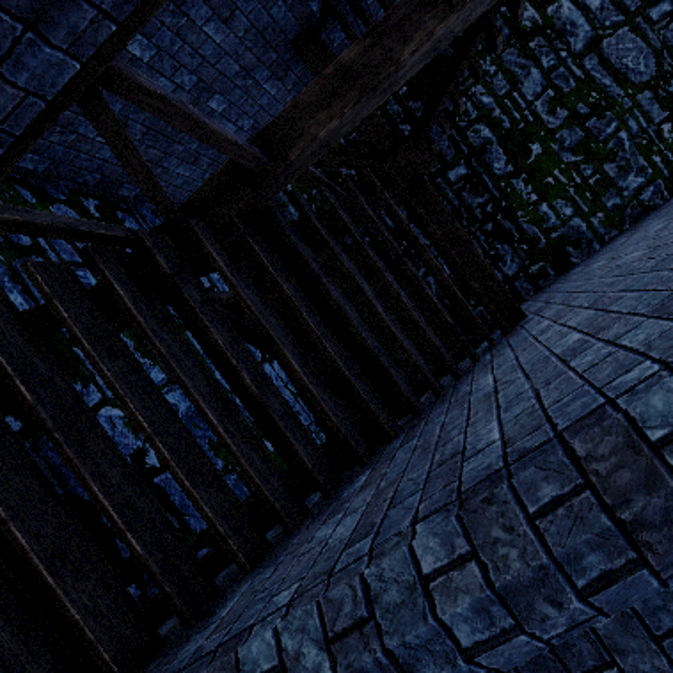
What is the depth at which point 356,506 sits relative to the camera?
9.23 ft

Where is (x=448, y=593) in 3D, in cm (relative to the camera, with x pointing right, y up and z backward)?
(32, -75, -157)

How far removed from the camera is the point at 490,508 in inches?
64.4

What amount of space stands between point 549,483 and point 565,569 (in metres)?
0.23

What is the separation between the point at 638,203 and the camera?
8.62 meters

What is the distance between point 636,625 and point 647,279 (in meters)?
1.93

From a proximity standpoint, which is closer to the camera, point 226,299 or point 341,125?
point 341,125

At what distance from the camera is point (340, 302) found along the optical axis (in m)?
4.57

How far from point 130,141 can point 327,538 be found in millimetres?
2171

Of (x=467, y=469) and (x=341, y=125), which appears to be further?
(x=341, y=125)

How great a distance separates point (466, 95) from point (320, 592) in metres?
8.82

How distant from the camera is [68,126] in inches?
218

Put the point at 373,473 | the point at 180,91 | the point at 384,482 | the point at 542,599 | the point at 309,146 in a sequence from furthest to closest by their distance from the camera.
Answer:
the point at 180,91, the point at 309,146, the point at 373,473, the point at 384,482, the point at 542,599

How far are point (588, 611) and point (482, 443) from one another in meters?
0.85

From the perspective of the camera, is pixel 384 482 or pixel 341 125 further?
pixel 341 125

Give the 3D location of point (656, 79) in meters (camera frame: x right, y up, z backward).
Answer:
(4.67, 3.70, -8.47)

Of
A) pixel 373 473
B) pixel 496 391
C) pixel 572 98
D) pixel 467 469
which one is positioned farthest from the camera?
pixel 572 98

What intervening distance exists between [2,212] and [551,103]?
826 cm

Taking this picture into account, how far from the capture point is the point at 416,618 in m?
1.59

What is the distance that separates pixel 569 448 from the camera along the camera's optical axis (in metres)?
1.59

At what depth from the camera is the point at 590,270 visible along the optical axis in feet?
20.5

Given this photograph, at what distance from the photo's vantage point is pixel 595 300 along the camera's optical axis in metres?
3.85

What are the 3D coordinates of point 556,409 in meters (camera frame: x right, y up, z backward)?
(0.80, -0.27, -2.01)
